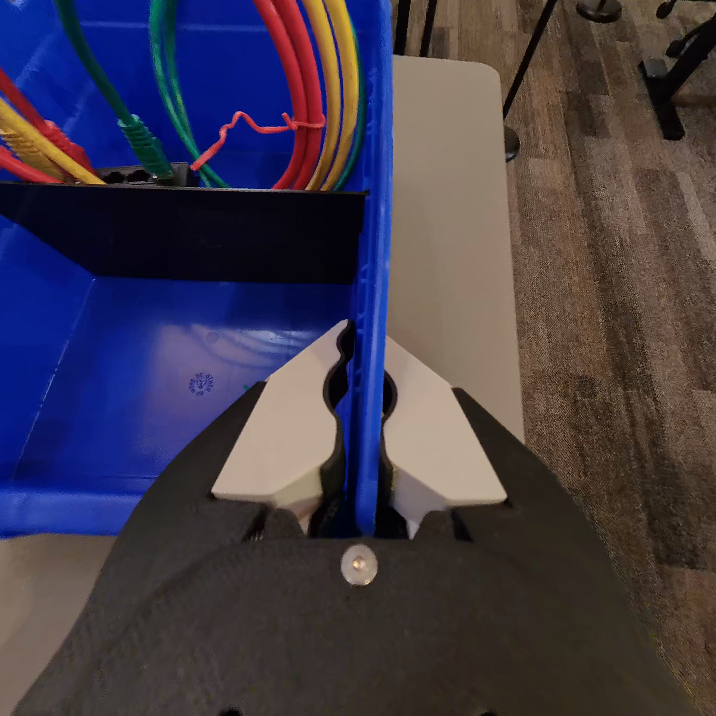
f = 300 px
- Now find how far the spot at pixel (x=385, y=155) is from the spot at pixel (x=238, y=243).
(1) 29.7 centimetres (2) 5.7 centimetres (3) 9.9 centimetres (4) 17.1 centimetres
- (3) 9.9 centimetres
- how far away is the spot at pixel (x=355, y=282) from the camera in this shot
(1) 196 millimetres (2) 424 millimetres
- (1) 196 millimetres
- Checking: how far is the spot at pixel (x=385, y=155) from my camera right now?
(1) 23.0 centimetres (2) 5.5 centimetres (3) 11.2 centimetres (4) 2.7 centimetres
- (3) 11.2 centimetres
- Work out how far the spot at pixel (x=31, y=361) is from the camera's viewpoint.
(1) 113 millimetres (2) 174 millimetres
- (2) 174 millimetres
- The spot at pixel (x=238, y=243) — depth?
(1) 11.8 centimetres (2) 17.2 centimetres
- (2) 17.2 centimetres
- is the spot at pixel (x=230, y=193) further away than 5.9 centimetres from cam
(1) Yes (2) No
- (1) Yes
